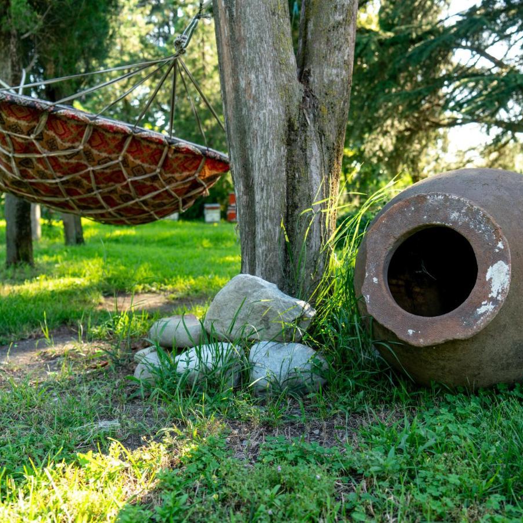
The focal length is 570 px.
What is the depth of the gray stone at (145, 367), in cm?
318.0
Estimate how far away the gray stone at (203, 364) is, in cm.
298.2
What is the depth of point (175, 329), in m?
3.41
